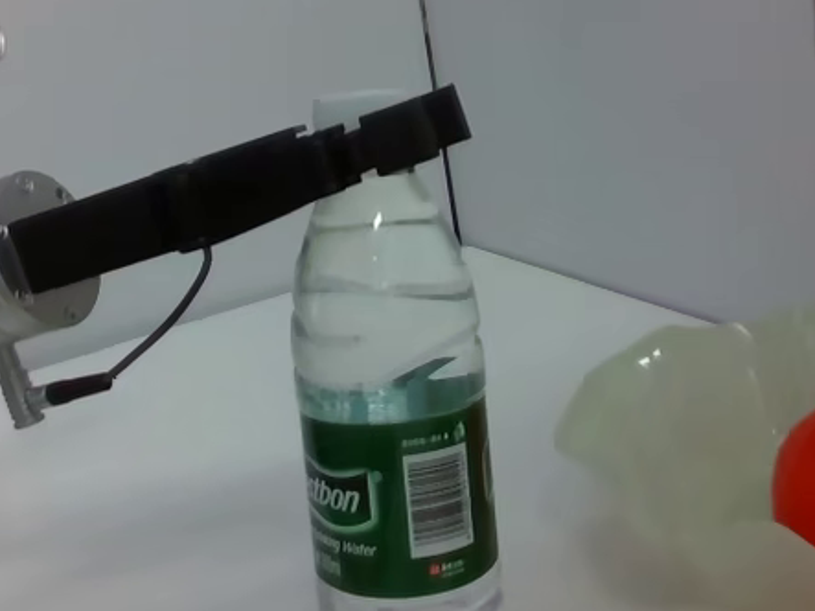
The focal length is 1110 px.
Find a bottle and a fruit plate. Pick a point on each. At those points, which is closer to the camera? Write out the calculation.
Bottle: pixel (389, 359), depth ≈ 36.9 cm
Fruit plate: pixel (683, 420), depth ≈ 51.3 cm
Comparison: 36.9 < 51.3
Closer to the camera: bottle
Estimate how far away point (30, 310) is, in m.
0.383
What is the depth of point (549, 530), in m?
0.496
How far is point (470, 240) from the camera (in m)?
0.963
